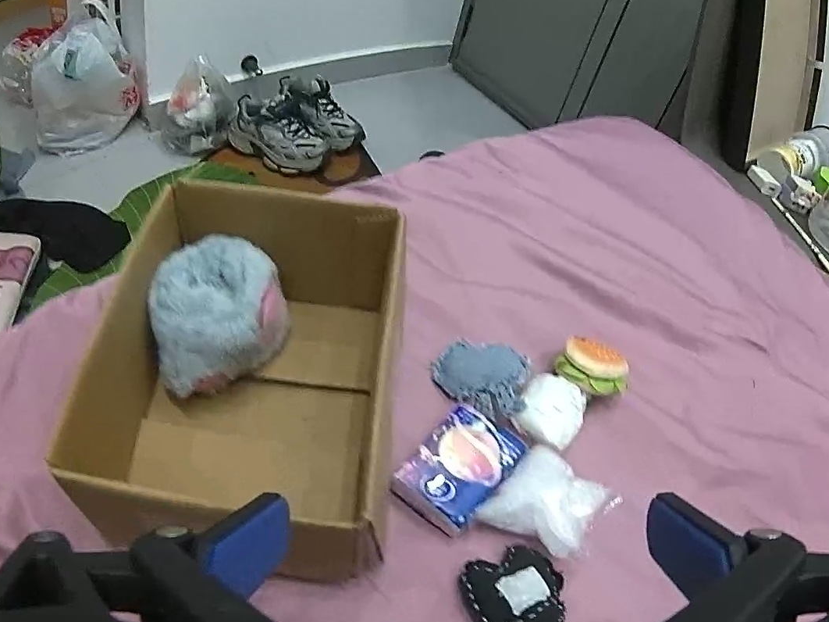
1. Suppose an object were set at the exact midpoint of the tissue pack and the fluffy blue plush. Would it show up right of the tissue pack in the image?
No
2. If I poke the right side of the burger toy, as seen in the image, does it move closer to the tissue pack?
Yes
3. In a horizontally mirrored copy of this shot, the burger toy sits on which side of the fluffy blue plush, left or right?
Left
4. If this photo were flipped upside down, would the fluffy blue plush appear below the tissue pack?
Yes
